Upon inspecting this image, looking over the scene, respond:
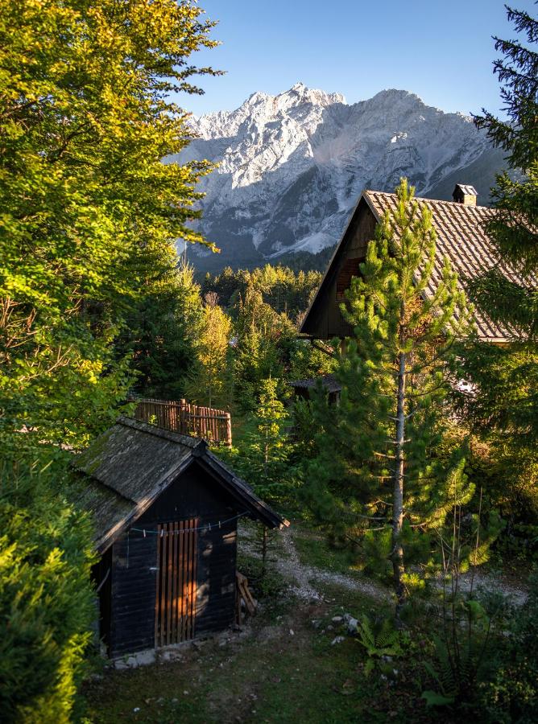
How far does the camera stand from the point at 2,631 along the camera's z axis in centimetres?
411

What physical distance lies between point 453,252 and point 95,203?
12.9 m

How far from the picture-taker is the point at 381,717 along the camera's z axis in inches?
294

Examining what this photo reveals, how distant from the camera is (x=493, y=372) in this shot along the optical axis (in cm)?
1147

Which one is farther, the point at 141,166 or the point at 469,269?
the point at 469,269

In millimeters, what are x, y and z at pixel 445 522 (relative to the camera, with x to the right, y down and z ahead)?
(5519, 5016, 14352)

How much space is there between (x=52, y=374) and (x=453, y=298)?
8766 mm

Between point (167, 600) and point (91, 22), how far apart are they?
42.3ft

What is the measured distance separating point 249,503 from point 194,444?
1.94 meters

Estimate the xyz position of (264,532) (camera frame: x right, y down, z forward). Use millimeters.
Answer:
(-128, 4906, 13242)

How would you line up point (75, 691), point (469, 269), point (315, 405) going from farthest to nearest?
point (469, 269) → point (315, 405) → point (75, 691)

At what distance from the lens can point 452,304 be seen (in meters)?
9.07

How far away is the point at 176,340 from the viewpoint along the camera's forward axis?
26062 mm

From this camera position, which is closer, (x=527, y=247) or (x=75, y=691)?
(x=75, y=691)

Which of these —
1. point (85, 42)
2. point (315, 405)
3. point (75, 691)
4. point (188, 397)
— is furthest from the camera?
point (188, 397)

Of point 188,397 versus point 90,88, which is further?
point 188,397

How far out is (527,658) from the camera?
6324mm

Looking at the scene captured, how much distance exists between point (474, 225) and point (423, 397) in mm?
12351

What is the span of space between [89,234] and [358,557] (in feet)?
29.1

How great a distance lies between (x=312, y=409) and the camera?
12.4 m

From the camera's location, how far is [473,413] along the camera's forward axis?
12109 millimetres

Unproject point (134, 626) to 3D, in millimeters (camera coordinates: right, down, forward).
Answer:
(-2765, 5422, 9422)

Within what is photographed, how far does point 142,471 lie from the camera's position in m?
9.91
